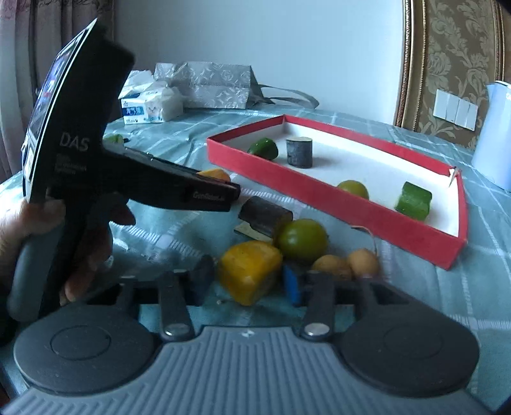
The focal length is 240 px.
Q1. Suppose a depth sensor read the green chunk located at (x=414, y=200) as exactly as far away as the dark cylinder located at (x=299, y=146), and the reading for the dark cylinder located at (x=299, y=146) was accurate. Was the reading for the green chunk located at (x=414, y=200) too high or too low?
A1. too high

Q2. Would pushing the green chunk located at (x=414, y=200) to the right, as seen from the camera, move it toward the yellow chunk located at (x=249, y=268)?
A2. no

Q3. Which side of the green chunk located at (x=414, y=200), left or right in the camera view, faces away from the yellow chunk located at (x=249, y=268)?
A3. right

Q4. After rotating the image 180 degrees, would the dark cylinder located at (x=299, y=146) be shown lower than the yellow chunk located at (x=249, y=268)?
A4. yes

